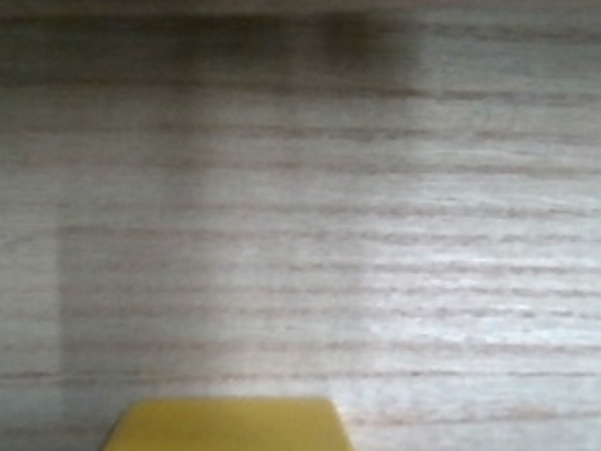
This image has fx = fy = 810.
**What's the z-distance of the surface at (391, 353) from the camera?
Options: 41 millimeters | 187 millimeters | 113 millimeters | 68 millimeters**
187 millimeters

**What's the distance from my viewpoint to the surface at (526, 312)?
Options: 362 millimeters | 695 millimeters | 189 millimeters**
189 millimeters

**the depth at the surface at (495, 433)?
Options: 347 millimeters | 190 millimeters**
190 millimeters

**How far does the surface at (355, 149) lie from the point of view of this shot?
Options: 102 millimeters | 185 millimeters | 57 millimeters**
185 millimeters

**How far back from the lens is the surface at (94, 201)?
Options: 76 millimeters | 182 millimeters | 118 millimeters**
182 millimeters

